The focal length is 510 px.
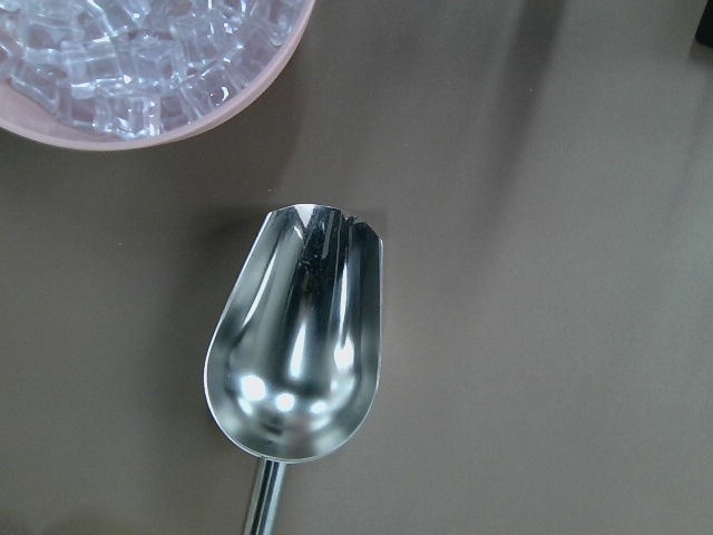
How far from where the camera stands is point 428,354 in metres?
0.326

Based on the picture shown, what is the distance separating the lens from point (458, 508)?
0.334 m

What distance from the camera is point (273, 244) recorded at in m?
0.300

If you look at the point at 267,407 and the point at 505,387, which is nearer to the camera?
the point at 267,407

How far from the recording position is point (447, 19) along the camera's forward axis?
12.23 inches

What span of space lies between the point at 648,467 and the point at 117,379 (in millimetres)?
346

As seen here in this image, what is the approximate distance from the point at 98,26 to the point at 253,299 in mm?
159

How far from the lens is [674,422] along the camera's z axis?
0.331 meters

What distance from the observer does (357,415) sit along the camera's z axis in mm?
289

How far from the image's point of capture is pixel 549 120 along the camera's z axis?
12.42 inches

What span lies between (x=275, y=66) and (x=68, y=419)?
260 mm

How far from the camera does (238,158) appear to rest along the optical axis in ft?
1.036

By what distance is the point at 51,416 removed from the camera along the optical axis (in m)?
0.328

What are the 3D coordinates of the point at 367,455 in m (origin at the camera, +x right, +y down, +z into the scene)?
(0.006, 0.122, 0.331)

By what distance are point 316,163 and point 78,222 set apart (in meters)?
0.152

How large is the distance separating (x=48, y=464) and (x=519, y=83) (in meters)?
0.382

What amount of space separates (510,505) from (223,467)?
18.7cm

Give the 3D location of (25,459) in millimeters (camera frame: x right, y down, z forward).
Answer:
(-214, 125, 330)

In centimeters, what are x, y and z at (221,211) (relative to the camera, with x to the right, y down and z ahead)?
(-8.4, -3.4, 31.8)

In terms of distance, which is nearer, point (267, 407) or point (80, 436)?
point (267, 407)
